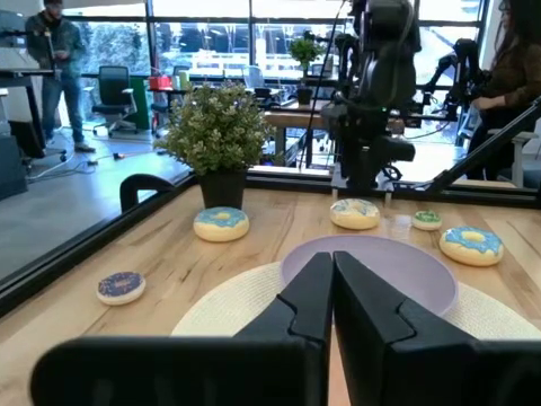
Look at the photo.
Which is the more faraway one, the spot at pixel (213, 201) or the spot at pixel (511, 261)? Reply in plain English. the spot at pixel (213, 201)
For the log: distance between the spot at pixel (511, 261) and the spot at pixel (139, 284)? Reply in plain English. Close to 48.7 centimetres.
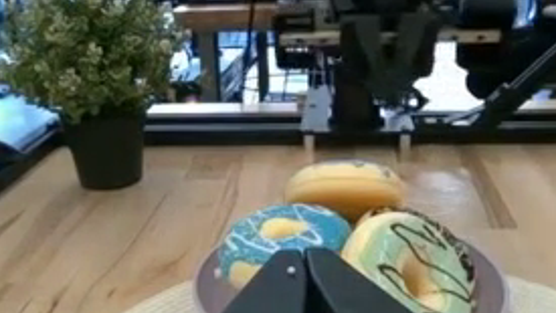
Which is the more faraway one, the spot at pixel (83, 126) or the spot at pixel (21, 289)? Reply in plain English. the spot at pixel (83, 126)
For the log: distance between the spot at pixel (120, 31) and the spot at pixel (89, 51)? Reply in plain English. Close to 3.4 centimetres.
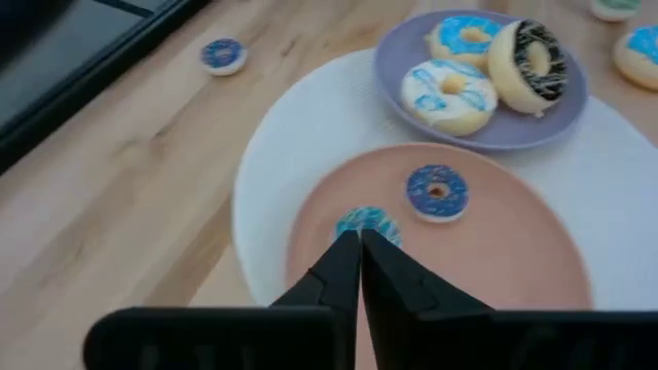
Which is the more faraway one, the spot at pixel (567, 40) or the spot at pixel (226, 286)? Reply in plain English. the spot at pixel (567, 40)
For the log: distance between the spot at pixel (529, 339) and the spot at pixel (567, 40)? Reply in plain English. Close to 46.7 centimetres.
